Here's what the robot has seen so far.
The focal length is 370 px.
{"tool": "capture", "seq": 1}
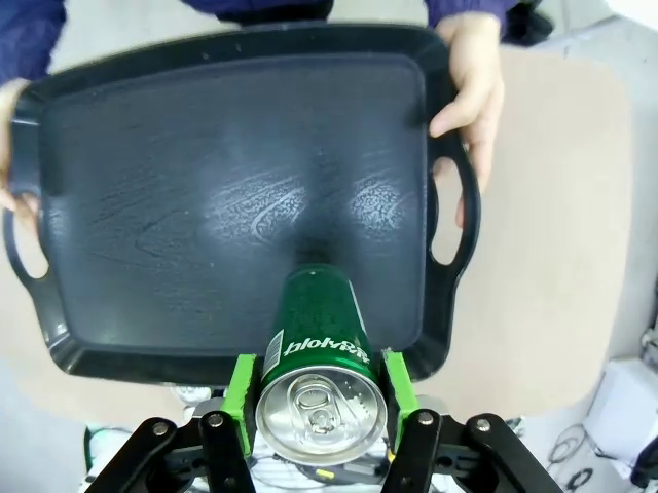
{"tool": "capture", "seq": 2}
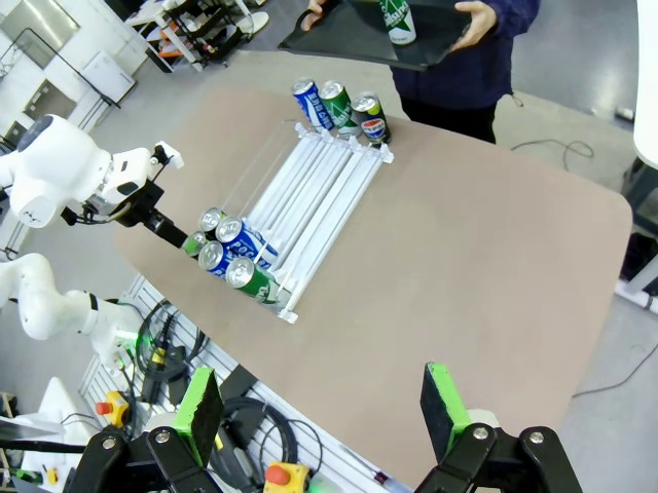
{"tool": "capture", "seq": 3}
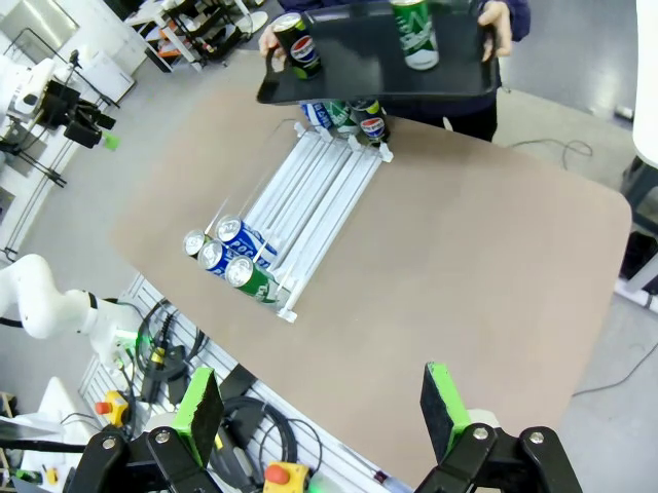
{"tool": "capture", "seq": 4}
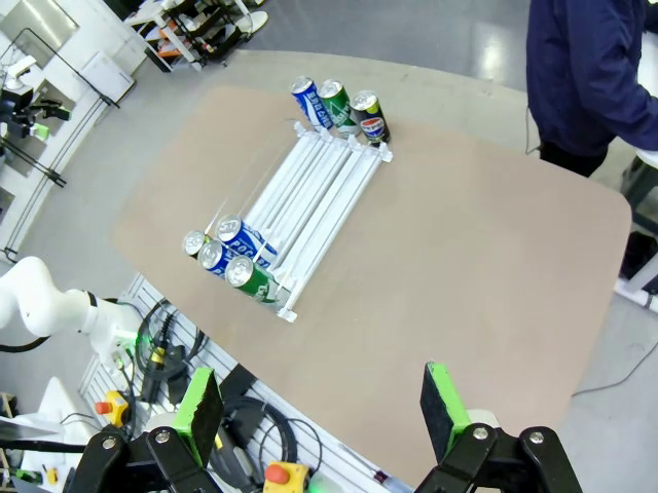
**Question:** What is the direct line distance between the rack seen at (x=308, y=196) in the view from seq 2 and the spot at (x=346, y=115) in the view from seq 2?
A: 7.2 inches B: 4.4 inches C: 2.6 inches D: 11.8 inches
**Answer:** A

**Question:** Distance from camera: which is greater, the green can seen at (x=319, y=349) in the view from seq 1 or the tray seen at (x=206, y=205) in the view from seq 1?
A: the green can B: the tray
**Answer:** B

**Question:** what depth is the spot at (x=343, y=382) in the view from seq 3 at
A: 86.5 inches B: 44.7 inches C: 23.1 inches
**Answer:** C

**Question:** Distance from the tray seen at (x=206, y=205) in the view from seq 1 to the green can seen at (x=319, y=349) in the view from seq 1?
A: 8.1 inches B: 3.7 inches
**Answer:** A

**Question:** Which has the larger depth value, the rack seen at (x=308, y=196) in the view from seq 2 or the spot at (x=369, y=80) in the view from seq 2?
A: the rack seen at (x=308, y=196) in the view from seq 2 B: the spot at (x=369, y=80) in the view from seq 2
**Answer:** B

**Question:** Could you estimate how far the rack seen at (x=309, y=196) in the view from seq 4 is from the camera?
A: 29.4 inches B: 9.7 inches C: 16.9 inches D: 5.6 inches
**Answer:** A

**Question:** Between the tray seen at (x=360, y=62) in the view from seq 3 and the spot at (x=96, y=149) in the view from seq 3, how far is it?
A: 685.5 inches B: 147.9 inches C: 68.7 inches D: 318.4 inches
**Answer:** B

